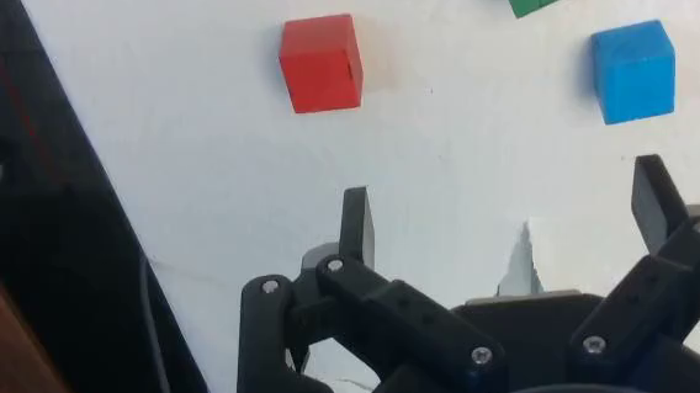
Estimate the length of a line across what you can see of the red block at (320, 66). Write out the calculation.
Physical size ≈ 6.8 cm
Edges: (315, 17), (326, 111)
Size in the image = sqrt((326 - 315)^2 + (111 - 17)^2) = 95 px
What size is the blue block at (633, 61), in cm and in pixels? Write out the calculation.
Physical size ≈ 6.8 cm
Edges: (626, 26), (644, 118)
Size in the image = sqrt((644 - 626)^2 + (118 - 26)^2) = 94 px
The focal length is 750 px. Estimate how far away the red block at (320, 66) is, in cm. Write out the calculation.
Depth = focal length * physical size / size in the image = 750 * 6.8 / 95 = 53.7 cm
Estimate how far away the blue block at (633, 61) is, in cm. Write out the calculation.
Depth = focal length * physical size / size in the image = 750 * 6.8 / 94 = 54.3 cm
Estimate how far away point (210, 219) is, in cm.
70.8
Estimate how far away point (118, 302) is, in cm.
148.4
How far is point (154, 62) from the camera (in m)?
0.590
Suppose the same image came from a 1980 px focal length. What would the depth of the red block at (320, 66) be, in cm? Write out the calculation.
Depth = focal length * physical size / size in the image = 1980 * 6.8 / 95 = 141.7 cm
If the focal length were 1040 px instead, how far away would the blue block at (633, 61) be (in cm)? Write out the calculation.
Depth = focal length * physical size / size in the image = 1040 * 6.8 / 94 = 75.2 cm
